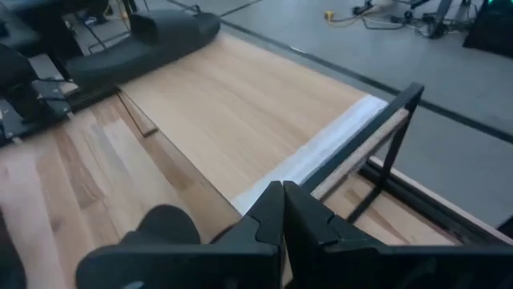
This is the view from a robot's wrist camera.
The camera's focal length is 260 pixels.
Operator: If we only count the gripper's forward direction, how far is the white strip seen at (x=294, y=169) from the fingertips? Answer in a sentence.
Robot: For the fingertips to be even with the white strip seen at (x=294, y=169), the arm must advance 4.5 inches.
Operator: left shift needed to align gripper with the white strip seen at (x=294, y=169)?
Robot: nope
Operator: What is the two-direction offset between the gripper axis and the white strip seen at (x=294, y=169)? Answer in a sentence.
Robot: The alignment correction needed for the white strip seen at (x=294, y=169) in the gripper's own frame is 0.9 inches right and 1.8 inches down.
